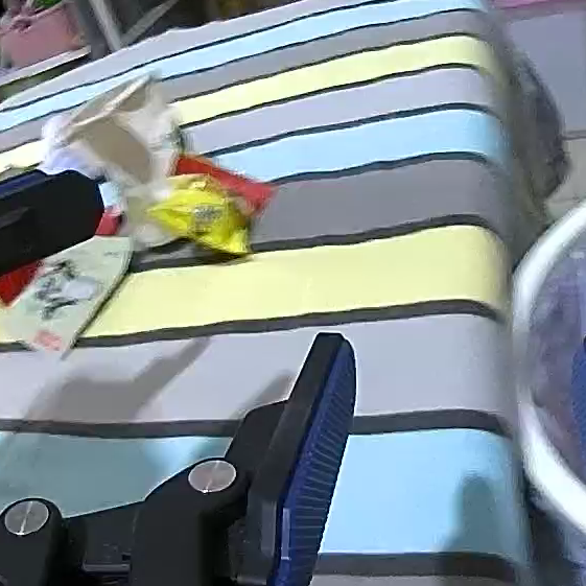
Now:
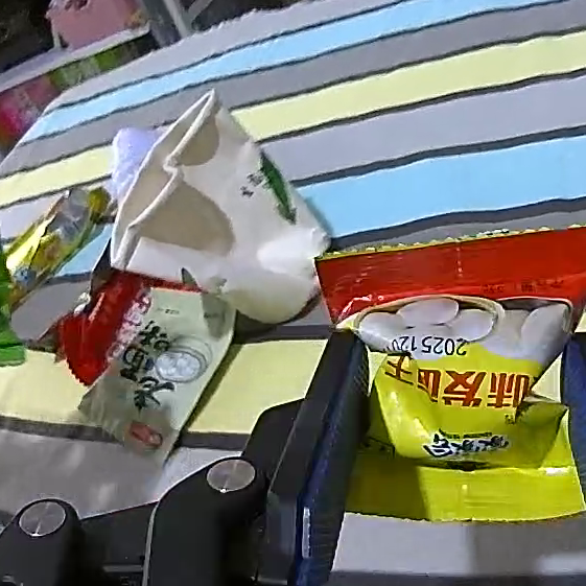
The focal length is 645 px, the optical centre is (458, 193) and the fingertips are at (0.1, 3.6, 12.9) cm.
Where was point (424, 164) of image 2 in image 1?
[287, 141]
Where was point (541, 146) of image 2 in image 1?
[378, 125]
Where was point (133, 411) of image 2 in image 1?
[41, 323]
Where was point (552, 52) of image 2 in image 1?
[405, 56]
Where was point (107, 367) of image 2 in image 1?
[24, 292]
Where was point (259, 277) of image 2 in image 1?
[150, 222]
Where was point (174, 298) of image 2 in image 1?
[85, 242]
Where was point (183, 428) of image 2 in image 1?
[79, 333]
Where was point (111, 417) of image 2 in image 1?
[25, 330]
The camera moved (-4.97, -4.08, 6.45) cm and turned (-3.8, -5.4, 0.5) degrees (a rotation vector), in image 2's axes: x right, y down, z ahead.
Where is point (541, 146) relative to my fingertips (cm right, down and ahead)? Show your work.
Match in image 1: (378, 125)
Lens distortion: small
Without the rotation = (378, 125) rotated by (3.8, 5.4, -0.5) degrees = (438, 82)
Parallax in x = 438 - 541 = -103 px
Pixels from centre = 438 - 458 = -20 px
Depth = (focal length * move right - pixels from centre * move ahead) / parallax = (645 * (-4.97) - (-20) * 6.45) / (-103) = (-3205.65 - (-129)) / (-103) = -3076.65 / (-103) = 29.9 cm
Right of the camera = (x - centre x) * depth / focal length = (541 - 458) * 29.9 / 645 = 3.8 cm
Down from the camera = (y - centre y) * depth / focal length = (146 - 193) * 29.9 / 645 = -2.2 cm
Offset = (right, down, depth) - fingertips = (3.8, -2.2, 29.9) - (0.1, 3.6, 12.9) = (3.7, -5.8, 17.0) cm
If I closed now, would that point be between the fingertips? no
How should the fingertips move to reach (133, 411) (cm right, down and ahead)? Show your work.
Match in image 1: (41, 323)
Lens distortion: significant, but it mostly cancels in the depth
Without the rotation = (41, 323) rotated by (3.8, 5.4, -0.5) degrees = (127, 276)
Parallax in y = 276 - 411 = -135 px
Pixels from centre = 276 - 193 = 83 px
Depth = (focal length * move down - pixels from centre * move ahead) / parallax = (645 * (-4.08) - 83 * 6.45) / (-135) = (-2631.6 - 535.35) / (-135) = -3166.95 / (-135) = 23.5 cm
Right of the camera ~ -13.7 cm
Down from the camera ~ 9.1 cm
Offset = (right, down, depth) - fingertips = (-13.7, 9.1, 23.5) - (0.1, 3.6, 12.9) = (-13.8, 5.5, 10.6) cm
If I closed now, would that point be between the fingertips? no
